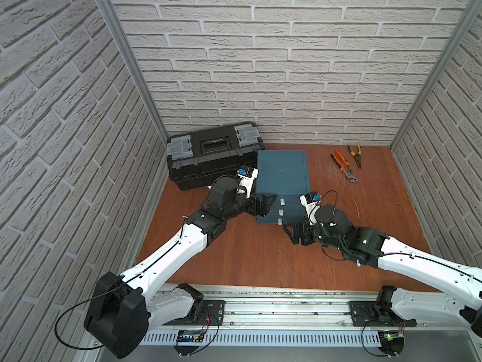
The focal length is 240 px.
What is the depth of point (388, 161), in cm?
118.7
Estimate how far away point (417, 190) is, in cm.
107.4
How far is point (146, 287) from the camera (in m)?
0.423
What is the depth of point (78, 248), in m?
0.683
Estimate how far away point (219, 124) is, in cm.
116.7
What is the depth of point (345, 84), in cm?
100.7
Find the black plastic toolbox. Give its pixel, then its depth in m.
(200, 159), 0.942 m
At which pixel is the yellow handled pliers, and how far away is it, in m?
(357, 155), 1.186 m
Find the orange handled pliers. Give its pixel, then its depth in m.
(345, 166), 1.149 m
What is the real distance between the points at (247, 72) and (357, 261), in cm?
79.6
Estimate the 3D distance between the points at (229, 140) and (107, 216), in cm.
51.5
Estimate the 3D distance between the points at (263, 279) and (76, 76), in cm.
84.3
